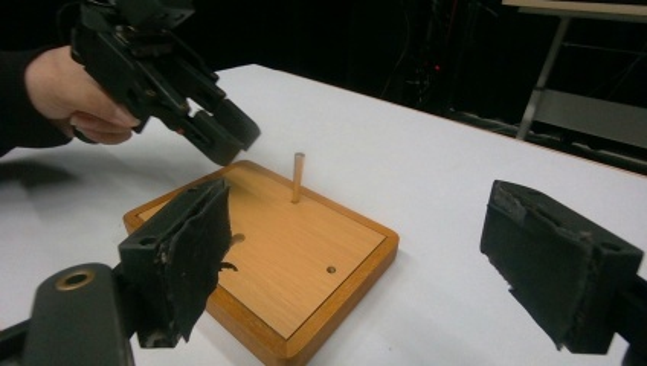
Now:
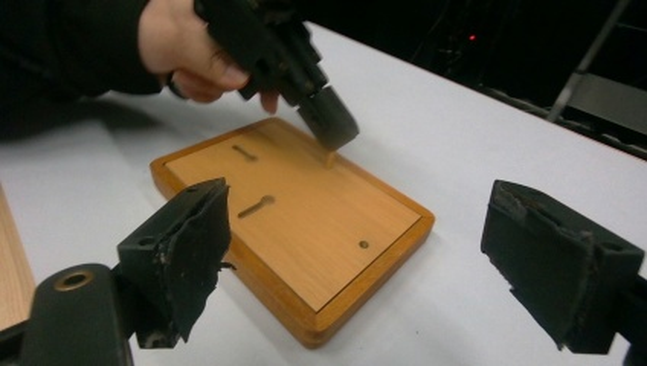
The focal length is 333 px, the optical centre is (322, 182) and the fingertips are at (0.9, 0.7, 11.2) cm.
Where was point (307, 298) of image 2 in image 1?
[277, 327]
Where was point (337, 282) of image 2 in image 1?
[306, 308]
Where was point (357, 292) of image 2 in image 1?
[326, 315]
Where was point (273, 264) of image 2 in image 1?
[244, 298]
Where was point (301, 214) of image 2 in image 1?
[270, 247]
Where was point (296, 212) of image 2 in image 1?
[265, 247]
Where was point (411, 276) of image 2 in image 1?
[383, 295]
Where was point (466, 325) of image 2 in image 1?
[440, 337]
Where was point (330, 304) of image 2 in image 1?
[300, 330]
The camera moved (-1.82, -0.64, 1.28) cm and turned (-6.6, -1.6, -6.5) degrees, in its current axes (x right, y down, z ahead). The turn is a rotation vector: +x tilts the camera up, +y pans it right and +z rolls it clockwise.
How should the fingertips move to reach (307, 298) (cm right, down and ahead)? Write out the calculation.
Same point in image 1: (277, 327)
Lens distortion: small
Corrected for the turn = (277, 327) rotated by (6.6, 1.6, 6.5) degrees = (275, 278)
Disparity in x = 275 - 307 = -32 px
Pixels from centre = 275 - 322 = -47 px
Depth = (focal length · move right - pixels from centre · move ahead) / disparity = (333 · (-1.82) - (-47) · 1.28) / (-32) = (-606.06 - (-60.16)) / (-32) = -545.9 / (-32) = 17.1 cm
Right of the camera = (x - centre x) · depth / focal length = (307 - 322) · 17.1 / 333 = -0.8 cm
Down from the camera = (y - centre y) · depth / focal length = (298 - 182) · 17.1 / 333 = 6.0 cm
Offset = (right, down, depth) - fingertips = (-0.8, 6.0, 17.1) - (0.9, 0.7, 11.2) = (-1.7, 5.3, 5.9) cm
Between the fingers? no
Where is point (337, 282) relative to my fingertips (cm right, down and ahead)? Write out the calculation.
Same point in image 1: (306, 308)
Lens distortion: small
Corrected for the turn = (306, 308) rotated by (6.6, 1.6, 6.5) degrees = (304, 264)
Disparity in x = 304 - 337 = -33 px
Pixels from centre = 304 - 322 = -18 px
Depth = (focal length · move right - pixels from centre · move ahead) / disparity = (333 · (-1.82) - (-18) · 1.28) / (-33) = (-606.06 - (-23.04)) / (-33) = -583.02 / (-33) = 17.7 cm
Right of the camera = (x - centre x) · depth / focal length = (337 - 322) · 17.7 / 333 = 0.8 cm
Down from the camera = (y - centre y) · depth / focal length = (282 - 182) · 17.7 / 333 = 5.3 cm
Offset = (right, down, depth) - fingertips = (0.8, 5.3, 17.7) - (0.9, 0.7, 11.2) = (-0.1, 4.6, 6.5) cm
Between the fingers? no
